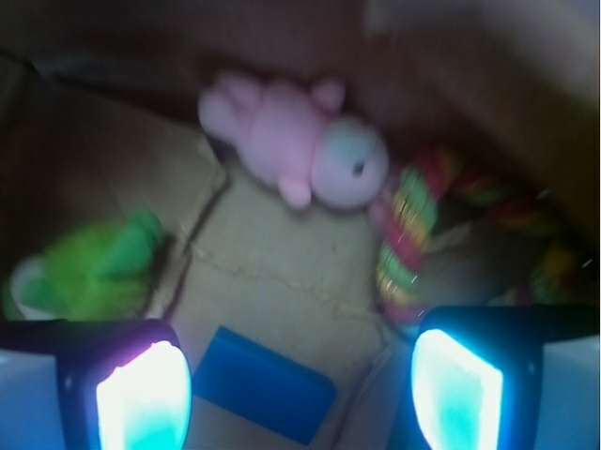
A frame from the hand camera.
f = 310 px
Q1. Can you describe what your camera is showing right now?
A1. I'm looking down into what seems to be a cardboard box holding a pink plush toy, a green and white soft toy, a blue block and a colourful twisted rope, with my two glowing gripper fingers at the bottom of the view.

Q2. What's the camera depth reading for the point near column 300, row 144?
A2. Roughly 12.3 cm

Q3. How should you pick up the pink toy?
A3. Gently, squeezing its soft body.

Q4. Which is the far one, the point near column 265, row 393 or the green plush near column 90, row 272?
A4. The point near column 265, row 393

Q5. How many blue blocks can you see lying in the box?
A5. There is one blue block.

Q6. How far off is the point near column 300, row 144 from the green plush near column 90, row 272?
A6. Roughly 9.3 cm

Q7. What is the depth value of the surface at column 457, row 241?
A7. Roughly 13.5 cm

